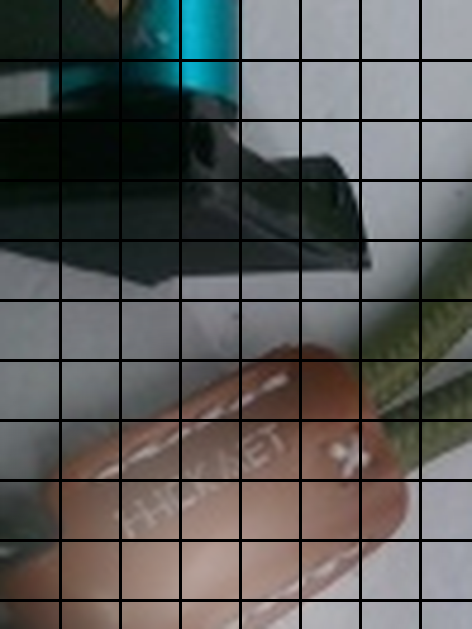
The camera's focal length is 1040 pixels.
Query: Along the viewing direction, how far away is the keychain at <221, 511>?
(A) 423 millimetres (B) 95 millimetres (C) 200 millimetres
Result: B
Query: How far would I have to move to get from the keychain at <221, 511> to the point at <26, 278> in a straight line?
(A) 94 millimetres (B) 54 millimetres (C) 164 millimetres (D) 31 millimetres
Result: D
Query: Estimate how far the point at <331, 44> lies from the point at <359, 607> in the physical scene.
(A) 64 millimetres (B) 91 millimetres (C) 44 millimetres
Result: A
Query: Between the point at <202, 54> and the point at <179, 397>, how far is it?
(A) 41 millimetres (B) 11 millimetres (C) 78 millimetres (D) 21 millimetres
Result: A
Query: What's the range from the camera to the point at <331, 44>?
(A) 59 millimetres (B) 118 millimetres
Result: B
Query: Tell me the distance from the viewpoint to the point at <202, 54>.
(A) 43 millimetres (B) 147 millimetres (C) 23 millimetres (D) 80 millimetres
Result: D
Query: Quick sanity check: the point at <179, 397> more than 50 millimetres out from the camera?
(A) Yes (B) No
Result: A
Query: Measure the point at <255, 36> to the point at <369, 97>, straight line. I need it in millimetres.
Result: 15 millimetres
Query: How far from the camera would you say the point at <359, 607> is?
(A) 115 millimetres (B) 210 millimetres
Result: A
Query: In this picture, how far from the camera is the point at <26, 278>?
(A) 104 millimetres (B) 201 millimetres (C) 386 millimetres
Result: A
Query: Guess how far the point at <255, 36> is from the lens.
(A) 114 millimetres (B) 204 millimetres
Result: A
